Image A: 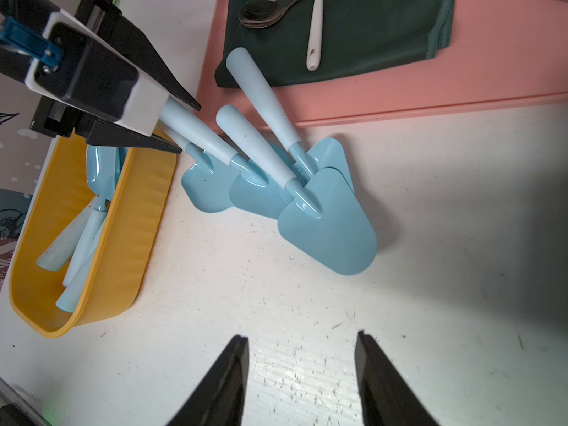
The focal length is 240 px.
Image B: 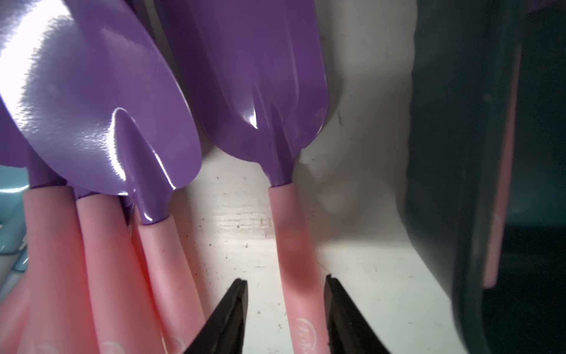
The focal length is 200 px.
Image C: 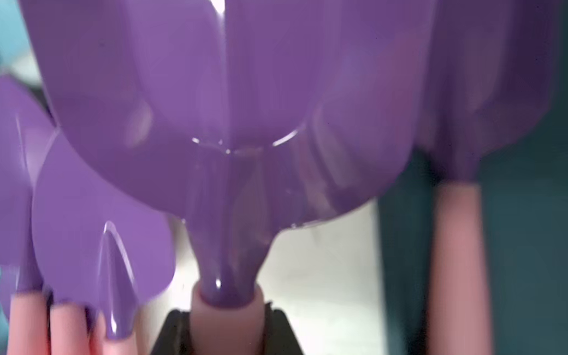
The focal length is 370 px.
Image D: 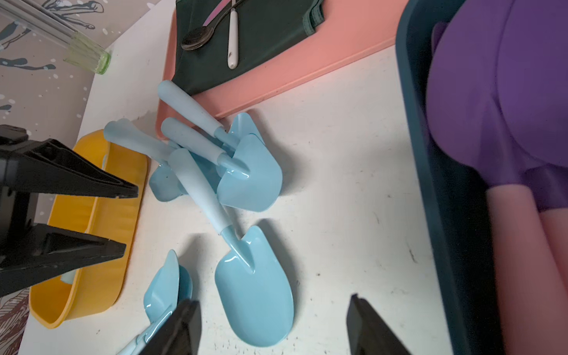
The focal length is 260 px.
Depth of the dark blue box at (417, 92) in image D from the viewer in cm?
15
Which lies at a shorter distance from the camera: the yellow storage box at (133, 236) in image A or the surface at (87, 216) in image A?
yellow storage box at (133, 236) in image A
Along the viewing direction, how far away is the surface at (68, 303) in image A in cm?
27
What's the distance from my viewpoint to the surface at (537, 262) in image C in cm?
20
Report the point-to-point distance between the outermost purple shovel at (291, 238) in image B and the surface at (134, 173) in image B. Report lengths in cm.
9
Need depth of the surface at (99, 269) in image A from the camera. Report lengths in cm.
25
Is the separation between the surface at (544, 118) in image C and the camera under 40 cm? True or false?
true
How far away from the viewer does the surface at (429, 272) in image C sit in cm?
17
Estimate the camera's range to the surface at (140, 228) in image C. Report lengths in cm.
18
